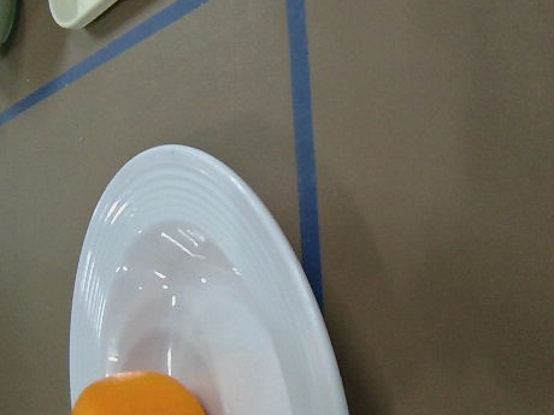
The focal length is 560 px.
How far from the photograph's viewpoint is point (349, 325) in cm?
20.9

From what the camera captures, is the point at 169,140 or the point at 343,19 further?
the point at 169,140

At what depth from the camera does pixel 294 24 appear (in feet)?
0.773

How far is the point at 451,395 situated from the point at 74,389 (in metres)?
0.207

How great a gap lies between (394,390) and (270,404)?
4.7 cm

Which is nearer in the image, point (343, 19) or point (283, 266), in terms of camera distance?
point (283, 266)

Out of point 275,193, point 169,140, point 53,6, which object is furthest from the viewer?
point 53,6

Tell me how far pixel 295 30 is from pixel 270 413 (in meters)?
0.154

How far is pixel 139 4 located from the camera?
0.322 metres

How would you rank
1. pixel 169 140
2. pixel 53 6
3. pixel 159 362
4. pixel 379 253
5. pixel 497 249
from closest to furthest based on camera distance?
1. pixel 497 249
2. pixel 379 253
3. pixel 159 362
4. pixel 169 140
5. pixel 53 6

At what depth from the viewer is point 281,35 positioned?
241mm

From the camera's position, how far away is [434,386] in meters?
0.183

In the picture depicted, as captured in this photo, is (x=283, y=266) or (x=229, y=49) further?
(x=229, y=49)

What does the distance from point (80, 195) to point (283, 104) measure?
0.188 m

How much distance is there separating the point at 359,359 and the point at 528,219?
8.0 cm

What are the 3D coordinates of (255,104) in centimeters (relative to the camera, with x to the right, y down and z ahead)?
(-0.9, -4.6, 25.1)

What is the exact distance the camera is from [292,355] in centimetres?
17.5

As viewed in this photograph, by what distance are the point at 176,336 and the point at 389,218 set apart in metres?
0.117

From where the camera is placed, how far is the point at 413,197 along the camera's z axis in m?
0.192

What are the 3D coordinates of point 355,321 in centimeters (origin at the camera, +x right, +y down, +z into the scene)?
(3.0, 4.3, 20.7)

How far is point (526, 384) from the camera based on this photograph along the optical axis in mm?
162

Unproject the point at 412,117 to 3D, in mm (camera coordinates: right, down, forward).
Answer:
(47, -31, 194)

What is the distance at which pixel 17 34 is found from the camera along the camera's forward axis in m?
0.450
